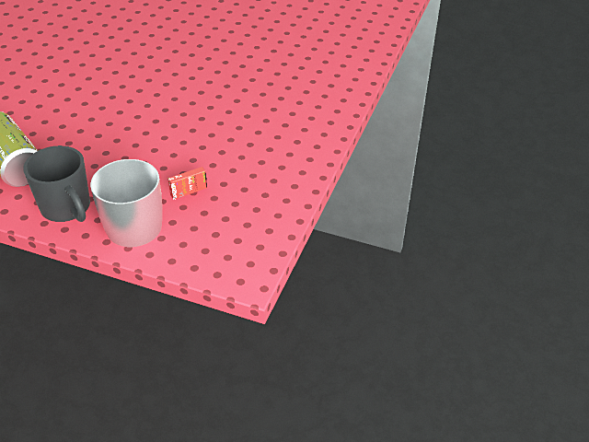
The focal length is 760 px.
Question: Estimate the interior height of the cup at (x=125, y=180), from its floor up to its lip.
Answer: around 85 millimeters

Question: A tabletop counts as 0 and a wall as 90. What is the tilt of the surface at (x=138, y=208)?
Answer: around 89 degrees

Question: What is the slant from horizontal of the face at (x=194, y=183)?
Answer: around 90 degrees

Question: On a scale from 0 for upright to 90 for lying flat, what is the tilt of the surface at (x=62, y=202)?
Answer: around 4 degrees

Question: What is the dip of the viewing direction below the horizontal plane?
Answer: around 44 degrees

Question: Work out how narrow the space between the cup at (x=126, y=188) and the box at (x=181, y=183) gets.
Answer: around 32 millimeters

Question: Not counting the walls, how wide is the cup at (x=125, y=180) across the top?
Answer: around 87 millimeters

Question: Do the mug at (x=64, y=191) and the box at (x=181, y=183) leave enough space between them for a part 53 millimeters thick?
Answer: yes

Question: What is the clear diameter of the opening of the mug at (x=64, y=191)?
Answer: around 74 millimeters

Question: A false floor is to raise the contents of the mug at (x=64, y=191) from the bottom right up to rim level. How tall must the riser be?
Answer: around 70 millimeters

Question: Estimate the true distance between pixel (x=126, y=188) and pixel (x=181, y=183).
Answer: around 80 millimeters

